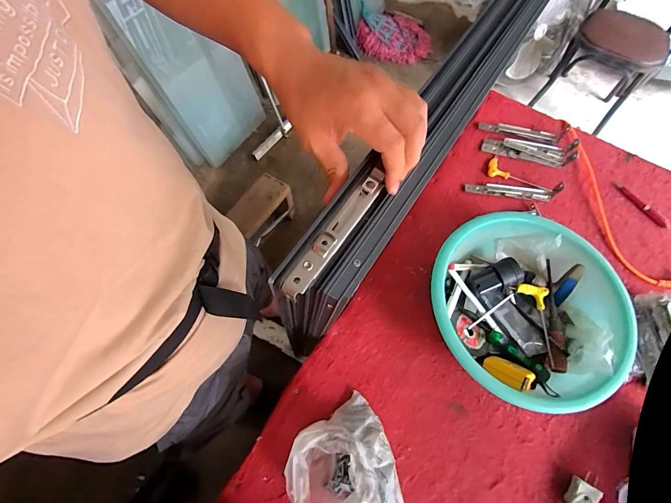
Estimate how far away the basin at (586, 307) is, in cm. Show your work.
Endpoints: (431, 309), (634, 311)
Actual span ≈ 35.5 cm
Apparent span = √((634 - 431)² + (311 - 309)²) = 203 px
Focal length ≈ 330 px
Distance from the camera = focal length × actual span / apparent span = 330 × 35.5 / 203 = 57.7 cm
